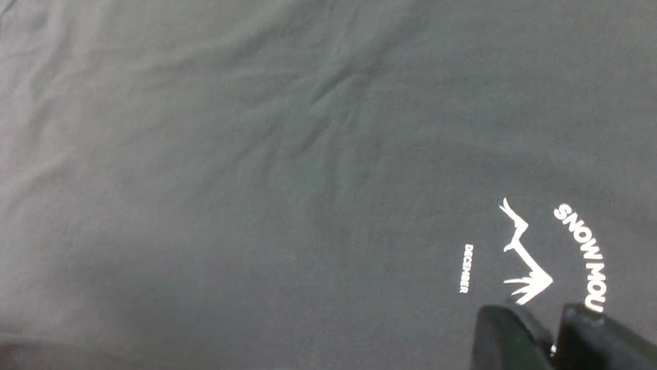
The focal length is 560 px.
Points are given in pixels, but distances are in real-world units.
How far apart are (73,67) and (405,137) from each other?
0.28m

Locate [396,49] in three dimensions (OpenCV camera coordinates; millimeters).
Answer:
(47, -93, 393)

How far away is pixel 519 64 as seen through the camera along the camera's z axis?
14.51 inches

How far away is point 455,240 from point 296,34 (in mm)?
192

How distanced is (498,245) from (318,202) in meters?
0.11

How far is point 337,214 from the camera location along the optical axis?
1.181 ft

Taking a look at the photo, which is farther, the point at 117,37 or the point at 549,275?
the point at 117,37

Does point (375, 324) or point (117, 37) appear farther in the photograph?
point (117, 37)

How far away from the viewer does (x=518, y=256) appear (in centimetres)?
32.6

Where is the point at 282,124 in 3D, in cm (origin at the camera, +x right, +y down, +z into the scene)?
(-3.2, -4.2, 39.3)

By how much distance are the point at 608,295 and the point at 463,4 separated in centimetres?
21.2

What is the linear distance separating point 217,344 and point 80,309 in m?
0.10

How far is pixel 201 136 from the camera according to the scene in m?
0.41

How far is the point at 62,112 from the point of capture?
0.44 meters

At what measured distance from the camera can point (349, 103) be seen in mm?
387

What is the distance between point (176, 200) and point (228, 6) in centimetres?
15.9

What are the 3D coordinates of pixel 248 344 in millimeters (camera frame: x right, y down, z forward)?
(-48, 97, 341)

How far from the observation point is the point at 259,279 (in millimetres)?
356

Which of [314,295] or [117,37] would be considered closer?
[314,295]

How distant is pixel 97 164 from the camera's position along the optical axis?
0.42m

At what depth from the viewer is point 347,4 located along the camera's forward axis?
416mm
